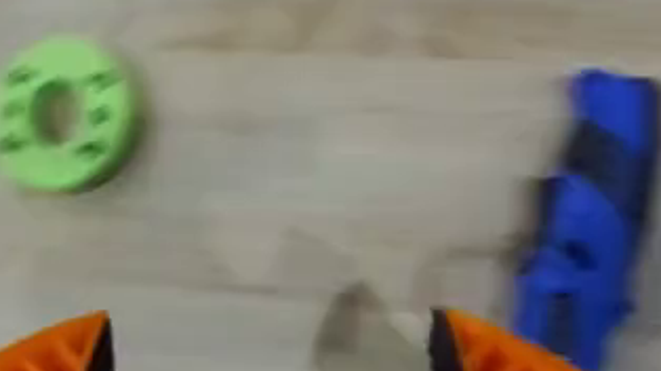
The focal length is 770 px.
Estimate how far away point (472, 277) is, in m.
0.411
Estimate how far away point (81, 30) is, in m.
0.466
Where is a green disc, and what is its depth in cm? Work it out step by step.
Pixel: (64, 100)
Edge pixels: (62, 38), (62, 190)
Span in pixels = 190 - 38 = 152 px
Real span ≈ 8.8 cm
Distance = focal length × real span / span in pixels = 770 × 8.8 / 152 = 44.6 cm
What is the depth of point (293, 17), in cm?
43.5
